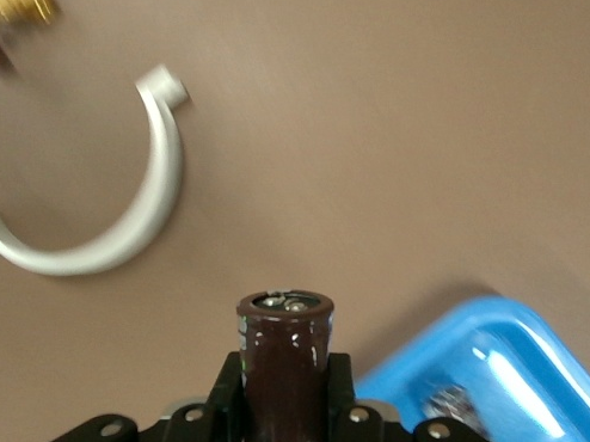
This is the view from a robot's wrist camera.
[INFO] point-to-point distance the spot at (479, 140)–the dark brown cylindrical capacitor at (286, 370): 246 mm
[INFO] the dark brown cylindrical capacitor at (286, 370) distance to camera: 126 mm
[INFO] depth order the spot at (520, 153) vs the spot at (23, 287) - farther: the spot at (23, 287)
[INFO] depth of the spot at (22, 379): 351 mm
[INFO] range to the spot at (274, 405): 128 mm
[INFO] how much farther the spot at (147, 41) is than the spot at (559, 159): 58 mm
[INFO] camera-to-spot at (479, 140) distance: 312 mm
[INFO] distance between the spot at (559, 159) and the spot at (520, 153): 26 mm
